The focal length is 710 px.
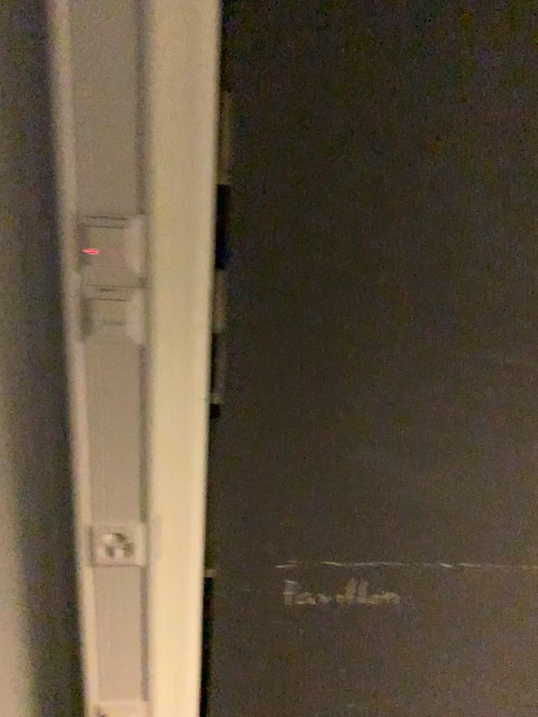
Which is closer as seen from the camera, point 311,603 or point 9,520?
point 9,520

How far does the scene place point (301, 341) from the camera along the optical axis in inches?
47.5

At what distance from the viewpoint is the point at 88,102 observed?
34.8 inches

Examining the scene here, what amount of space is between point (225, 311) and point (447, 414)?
46 centimetres

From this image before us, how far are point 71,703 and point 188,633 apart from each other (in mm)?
251

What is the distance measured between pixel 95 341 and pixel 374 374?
1.62 feet

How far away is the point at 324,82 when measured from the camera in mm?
1032

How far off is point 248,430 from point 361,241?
15.5 inches

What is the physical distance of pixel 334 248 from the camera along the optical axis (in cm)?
114

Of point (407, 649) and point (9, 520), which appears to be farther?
point (407, 649)

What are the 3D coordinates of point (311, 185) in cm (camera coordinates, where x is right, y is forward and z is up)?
(7, 110, 27)

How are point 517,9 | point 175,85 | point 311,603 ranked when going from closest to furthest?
1. point 175,85
2. point 517,9
3. point 311,603

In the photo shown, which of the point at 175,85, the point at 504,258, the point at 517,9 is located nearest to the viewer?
the point at 175,85

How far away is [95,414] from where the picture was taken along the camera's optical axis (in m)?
1.07

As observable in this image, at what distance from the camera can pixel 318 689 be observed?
61.9 inches

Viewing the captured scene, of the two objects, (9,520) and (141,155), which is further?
(9,520)

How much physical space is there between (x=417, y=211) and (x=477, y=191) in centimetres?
10

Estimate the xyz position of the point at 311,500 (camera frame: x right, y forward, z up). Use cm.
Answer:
(8, 135, -27)

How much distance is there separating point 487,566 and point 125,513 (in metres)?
0.77

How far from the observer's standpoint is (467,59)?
1.03 metres

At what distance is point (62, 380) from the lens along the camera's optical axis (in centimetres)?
109

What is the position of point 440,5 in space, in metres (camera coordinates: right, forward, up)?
(0.25, 1.00, 0.50)

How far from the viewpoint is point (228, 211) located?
1075 mm
